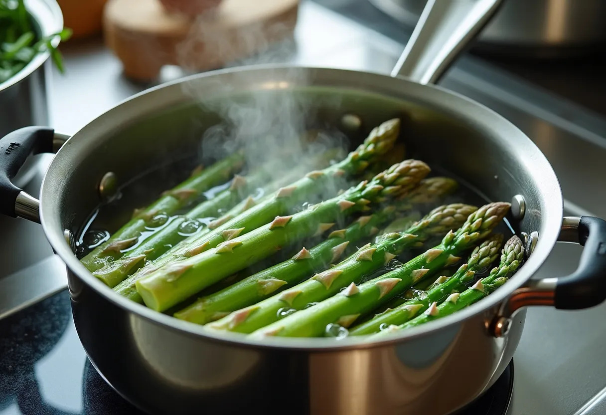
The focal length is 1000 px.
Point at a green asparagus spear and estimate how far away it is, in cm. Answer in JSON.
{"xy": [271, 238], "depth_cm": 48.3}
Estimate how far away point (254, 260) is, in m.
0.477
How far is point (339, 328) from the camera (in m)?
0.438
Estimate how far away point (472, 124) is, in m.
0.528
